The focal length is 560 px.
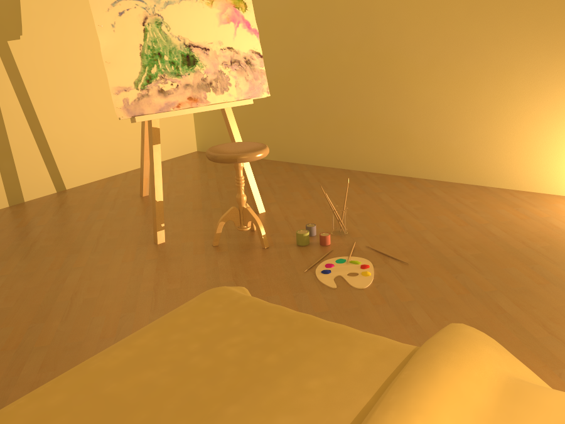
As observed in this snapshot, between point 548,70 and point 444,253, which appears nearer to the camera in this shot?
point 444,253

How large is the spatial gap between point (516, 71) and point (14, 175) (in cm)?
362

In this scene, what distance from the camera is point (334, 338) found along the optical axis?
1.41 meters

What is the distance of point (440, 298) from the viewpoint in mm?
2462

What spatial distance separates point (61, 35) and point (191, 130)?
5.20ft

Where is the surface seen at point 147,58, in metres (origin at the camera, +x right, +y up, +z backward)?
(-0.75, 0.86, -3.13)

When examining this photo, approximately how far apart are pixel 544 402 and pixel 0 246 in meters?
3.16

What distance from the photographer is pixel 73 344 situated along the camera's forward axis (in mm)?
2254

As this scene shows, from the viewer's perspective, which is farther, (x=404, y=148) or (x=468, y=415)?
(x=404, y=148)

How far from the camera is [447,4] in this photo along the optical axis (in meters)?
3.80

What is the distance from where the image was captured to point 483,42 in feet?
12.3

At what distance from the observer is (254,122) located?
5100 millimetres

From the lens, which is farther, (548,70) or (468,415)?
(548,70)

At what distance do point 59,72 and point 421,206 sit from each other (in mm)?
2912

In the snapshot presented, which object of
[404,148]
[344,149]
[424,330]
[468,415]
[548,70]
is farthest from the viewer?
[344,149]

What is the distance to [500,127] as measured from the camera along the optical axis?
3832 millimetres

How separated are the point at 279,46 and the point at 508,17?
6.07 ft

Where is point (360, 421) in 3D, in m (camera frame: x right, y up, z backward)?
(0.16, -0.42, -1.12)

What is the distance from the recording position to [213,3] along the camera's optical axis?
3.37m

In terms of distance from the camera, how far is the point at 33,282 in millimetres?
2847

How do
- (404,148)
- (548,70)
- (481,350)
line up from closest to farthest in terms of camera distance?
(481,350)
(548,70)
(404,148)

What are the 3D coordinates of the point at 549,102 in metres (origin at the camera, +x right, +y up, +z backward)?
(1.72, 0.71, -3.60)

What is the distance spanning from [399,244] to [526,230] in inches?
29.4
